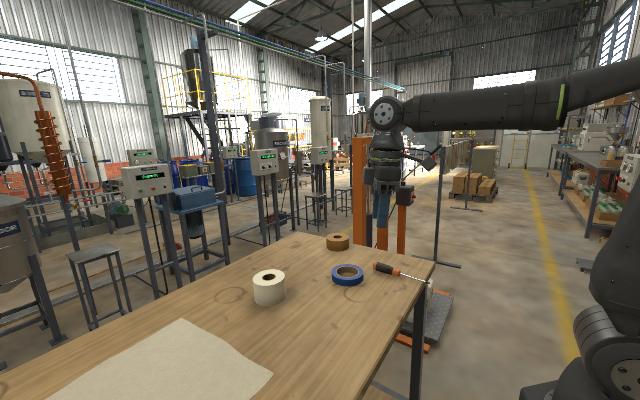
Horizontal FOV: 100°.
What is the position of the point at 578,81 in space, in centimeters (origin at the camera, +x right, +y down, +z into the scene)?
(36.2, -16.6, 37.7)

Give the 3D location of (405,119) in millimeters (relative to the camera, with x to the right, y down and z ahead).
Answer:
(164, -155, 517)

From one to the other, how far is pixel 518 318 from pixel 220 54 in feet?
38.813

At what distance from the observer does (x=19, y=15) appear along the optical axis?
6.186m

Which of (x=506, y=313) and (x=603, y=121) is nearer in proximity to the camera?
(x=506, y=313)

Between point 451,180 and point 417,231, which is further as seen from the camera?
point 451,180

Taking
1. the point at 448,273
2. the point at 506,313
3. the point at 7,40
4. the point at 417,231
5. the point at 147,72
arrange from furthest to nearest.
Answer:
the point at 147,72 > the point at 7,40 > the point at 417,231 > the point at 448,273 > the point at 506,313

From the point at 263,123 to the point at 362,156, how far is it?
21.101 feet

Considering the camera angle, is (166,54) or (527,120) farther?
(166,54)

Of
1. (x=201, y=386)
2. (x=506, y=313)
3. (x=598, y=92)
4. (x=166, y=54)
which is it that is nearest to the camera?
(x=598, y=92)

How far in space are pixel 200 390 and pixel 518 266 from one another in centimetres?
314.8

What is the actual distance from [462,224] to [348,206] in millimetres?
1988

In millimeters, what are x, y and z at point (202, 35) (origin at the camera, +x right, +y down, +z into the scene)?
(-1273, -1782, 2916)

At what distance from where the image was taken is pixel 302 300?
83.9cm

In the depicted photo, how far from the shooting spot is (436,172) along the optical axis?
348.82 inches

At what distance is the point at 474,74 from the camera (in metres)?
13.042

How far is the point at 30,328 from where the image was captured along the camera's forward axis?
2.091 meters

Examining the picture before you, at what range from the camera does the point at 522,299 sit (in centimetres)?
220.7

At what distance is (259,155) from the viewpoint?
2.973 meters

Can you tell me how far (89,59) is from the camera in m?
7.285

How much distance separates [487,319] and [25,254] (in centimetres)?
322.4

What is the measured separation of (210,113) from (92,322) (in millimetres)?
2263

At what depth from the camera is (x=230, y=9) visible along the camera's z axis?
9.742 m
